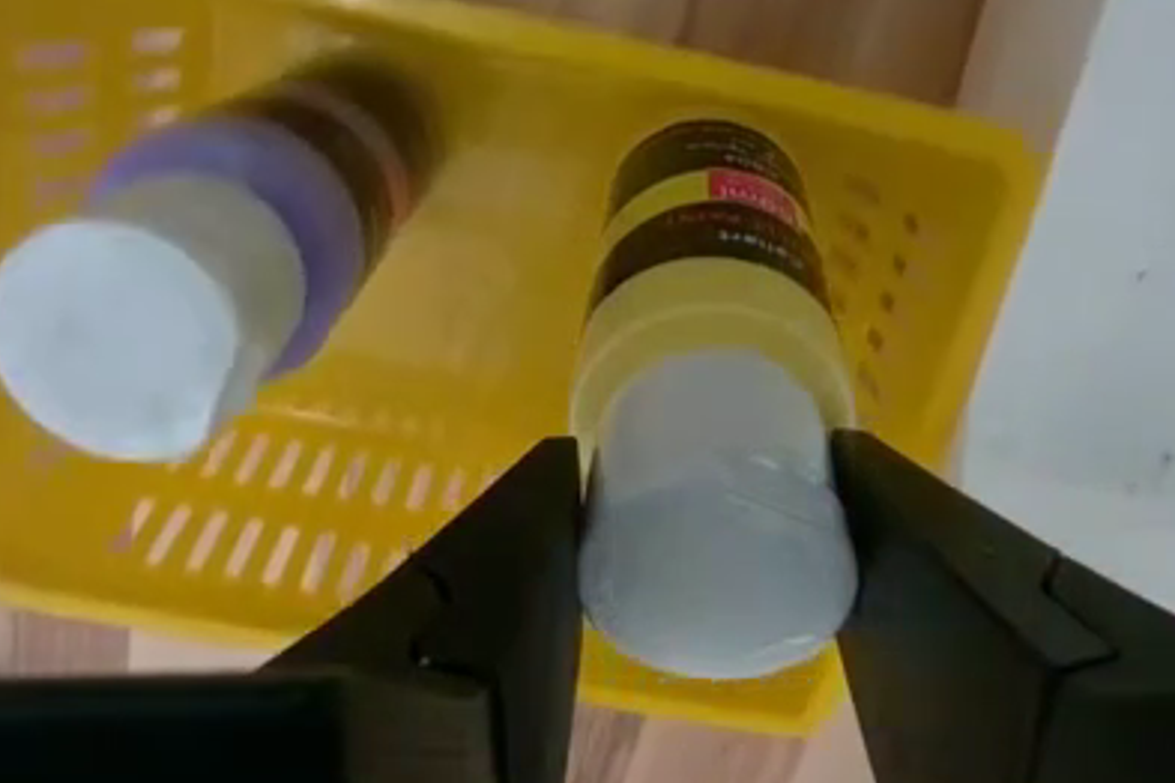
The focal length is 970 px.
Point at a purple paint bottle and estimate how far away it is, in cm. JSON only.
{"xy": [174, 294], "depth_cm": 9.5}
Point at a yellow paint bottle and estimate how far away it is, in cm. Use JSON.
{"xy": [713, 398], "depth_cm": 9.7}
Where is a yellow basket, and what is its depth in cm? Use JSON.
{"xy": [100, 34], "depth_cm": 15.5}
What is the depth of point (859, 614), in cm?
8.9
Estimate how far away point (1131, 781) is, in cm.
5.1
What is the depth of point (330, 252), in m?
0.12
